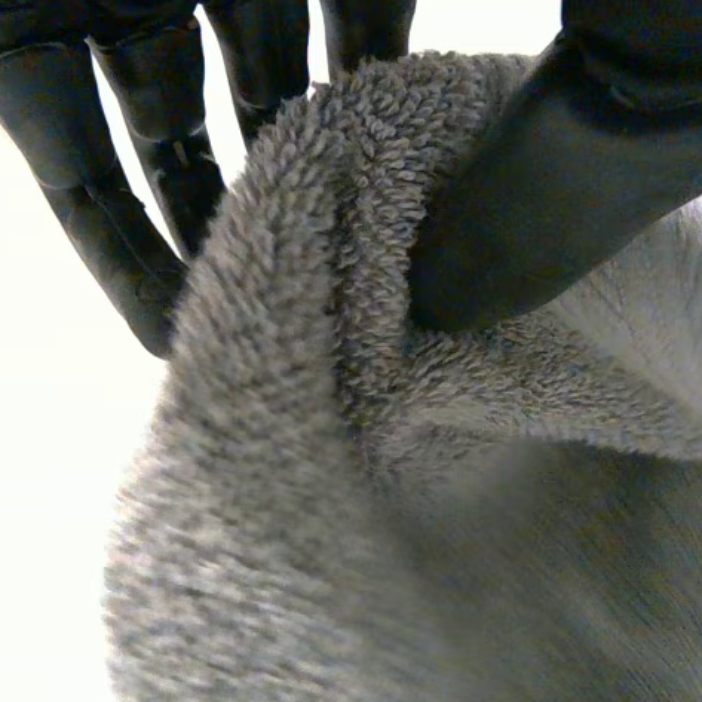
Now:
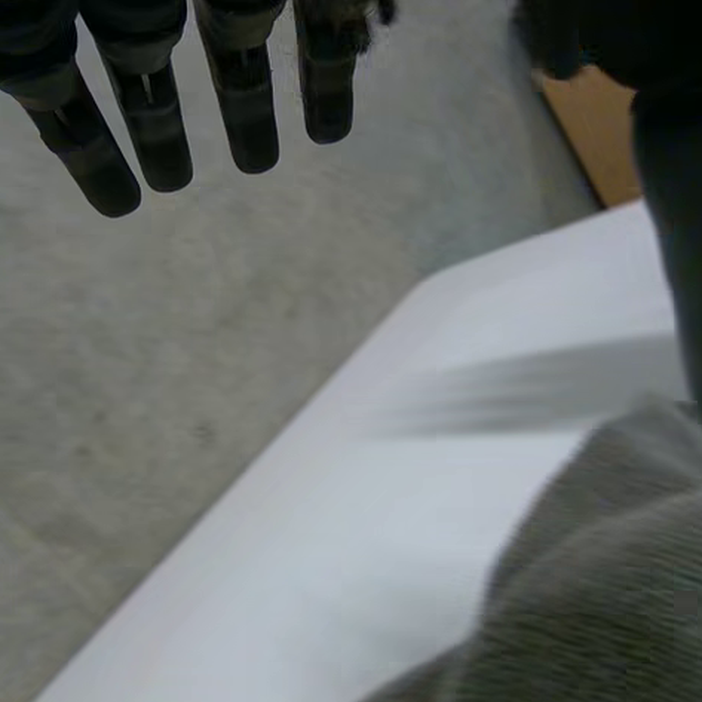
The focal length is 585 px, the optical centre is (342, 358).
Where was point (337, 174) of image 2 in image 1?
out of view
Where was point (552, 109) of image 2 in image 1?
out of view
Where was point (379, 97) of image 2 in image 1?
out of view
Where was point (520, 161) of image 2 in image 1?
out of view
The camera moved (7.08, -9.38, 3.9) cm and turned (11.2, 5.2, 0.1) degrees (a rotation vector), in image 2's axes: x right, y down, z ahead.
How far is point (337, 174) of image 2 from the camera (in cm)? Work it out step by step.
Same point in image 1: out of view, so can't triangulate
Depth ≈ 87.4 cm
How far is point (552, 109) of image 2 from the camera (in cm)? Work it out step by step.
Same point in image 1: out of view, so can't triangulate
Depth ≈ 121.6 cm
